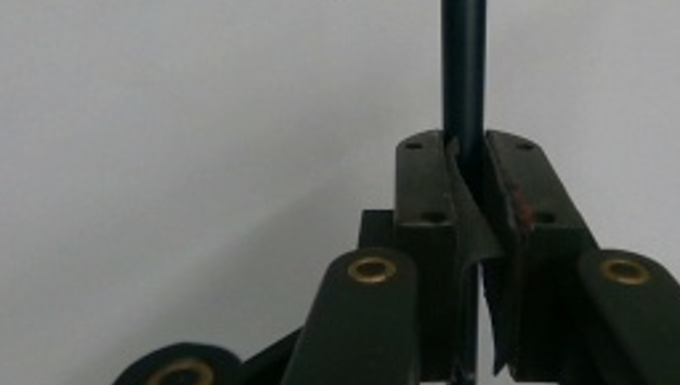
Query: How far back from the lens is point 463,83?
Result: Somewhere near 86 mm.
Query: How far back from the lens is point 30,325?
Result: Somewhere near 139 mm.
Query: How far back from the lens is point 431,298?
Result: Somewhere near 76 mm.
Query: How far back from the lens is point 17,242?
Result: Somewhere near 146 mm.
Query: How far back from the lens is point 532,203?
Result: Somewhere near 78 mm.
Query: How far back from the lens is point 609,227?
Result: Somewhere near 153 mm.
